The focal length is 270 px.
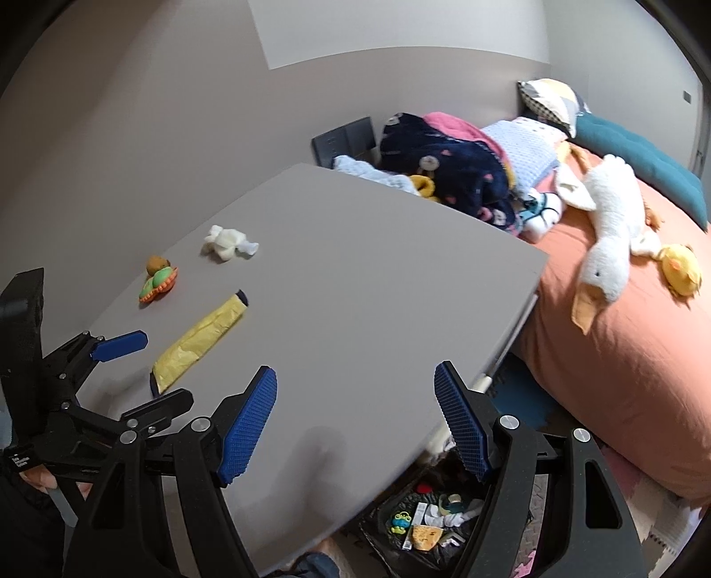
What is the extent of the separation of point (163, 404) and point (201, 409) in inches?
3.77

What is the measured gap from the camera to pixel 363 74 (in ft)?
1.54

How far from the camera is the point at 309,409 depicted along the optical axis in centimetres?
19.7

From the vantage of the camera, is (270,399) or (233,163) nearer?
(270,399)

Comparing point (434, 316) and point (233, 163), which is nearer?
point (434, 316)

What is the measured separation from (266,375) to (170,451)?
0.05m

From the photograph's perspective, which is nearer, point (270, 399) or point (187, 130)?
point (270, 399)

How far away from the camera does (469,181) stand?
0.42 metres

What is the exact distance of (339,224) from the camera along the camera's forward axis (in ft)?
1.10

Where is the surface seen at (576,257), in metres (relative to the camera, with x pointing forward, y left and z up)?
(0.541, -0.588, 0.109)

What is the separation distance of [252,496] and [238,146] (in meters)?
0.51

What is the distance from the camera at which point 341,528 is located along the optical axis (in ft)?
0.46

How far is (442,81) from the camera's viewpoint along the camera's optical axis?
0.62 metres

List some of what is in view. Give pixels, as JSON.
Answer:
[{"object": "black trash bag", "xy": [427, 529]}]

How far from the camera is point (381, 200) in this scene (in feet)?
1.16

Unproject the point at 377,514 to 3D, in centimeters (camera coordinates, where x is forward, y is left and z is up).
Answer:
(50.3, -5.5, -51.7)

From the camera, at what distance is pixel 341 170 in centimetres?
53.7

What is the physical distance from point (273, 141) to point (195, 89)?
19.3 cm
